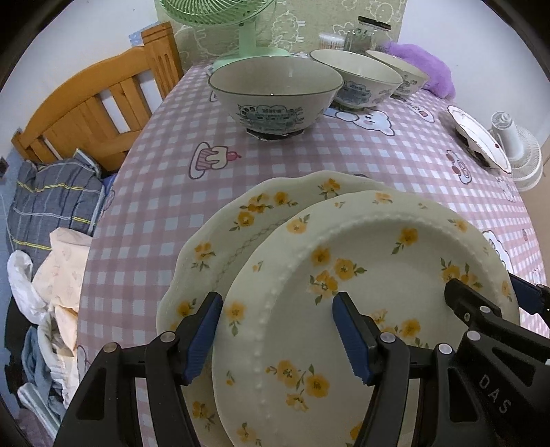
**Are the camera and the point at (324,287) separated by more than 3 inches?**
Yes.

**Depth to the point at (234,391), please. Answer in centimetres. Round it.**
8 centimetres.

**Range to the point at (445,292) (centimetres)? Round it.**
11 centimetres.

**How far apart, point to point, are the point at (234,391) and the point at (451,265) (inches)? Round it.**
6 inches.

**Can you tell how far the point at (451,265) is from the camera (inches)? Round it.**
4 inches.

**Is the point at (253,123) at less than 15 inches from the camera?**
Yes.

